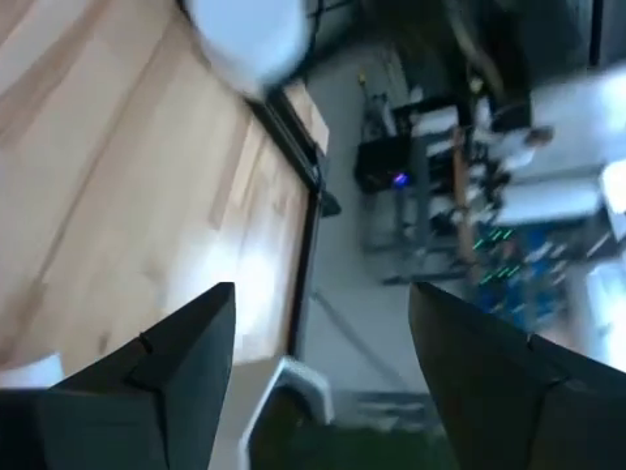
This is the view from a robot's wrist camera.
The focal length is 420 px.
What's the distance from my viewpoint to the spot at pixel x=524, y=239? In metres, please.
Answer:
It's about 3.766 metres away.
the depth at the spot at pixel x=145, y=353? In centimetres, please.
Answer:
6.7 centimetres or so.
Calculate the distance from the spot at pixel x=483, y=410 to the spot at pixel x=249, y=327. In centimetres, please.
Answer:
Approximately 45.5 centimetres.
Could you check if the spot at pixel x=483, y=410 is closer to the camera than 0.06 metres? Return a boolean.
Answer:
False
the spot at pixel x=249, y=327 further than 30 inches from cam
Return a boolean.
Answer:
False
